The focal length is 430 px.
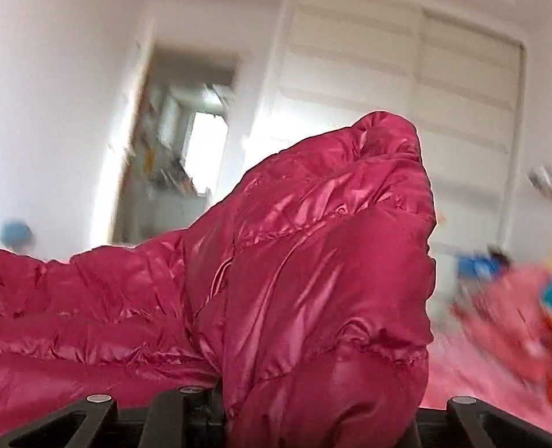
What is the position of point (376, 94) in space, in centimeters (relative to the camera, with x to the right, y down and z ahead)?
(54.9, -73.5, 228.6)

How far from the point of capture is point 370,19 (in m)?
2.286

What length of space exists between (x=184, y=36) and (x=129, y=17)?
1.450 ft

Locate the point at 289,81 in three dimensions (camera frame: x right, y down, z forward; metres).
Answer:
(0.070, -0.812, 2.344)

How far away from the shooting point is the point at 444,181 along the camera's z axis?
2247mm

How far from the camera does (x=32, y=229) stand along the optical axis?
2196mm

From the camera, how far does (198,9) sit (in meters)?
2.773

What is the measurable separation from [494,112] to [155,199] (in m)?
2.473

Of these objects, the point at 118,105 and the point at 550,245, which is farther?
the point at 118,105

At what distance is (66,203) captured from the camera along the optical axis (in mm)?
2484

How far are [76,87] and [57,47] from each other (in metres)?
0.331

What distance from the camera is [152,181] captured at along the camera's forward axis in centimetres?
324.5

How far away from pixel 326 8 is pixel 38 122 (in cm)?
176.2

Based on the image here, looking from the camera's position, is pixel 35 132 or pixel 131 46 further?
pixel 131 46

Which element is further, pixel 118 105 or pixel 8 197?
pixel 118 105

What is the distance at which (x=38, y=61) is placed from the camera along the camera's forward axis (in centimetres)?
197.0

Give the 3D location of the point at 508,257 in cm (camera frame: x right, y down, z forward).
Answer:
(120.4, 14.6, 198.5)

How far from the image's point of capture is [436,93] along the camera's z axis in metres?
2.250

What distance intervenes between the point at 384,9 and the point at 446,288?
167.5 cm

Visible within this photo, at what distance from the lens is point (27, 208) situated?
2124 mm

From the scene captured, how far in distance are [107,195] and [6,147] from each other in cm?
101.2
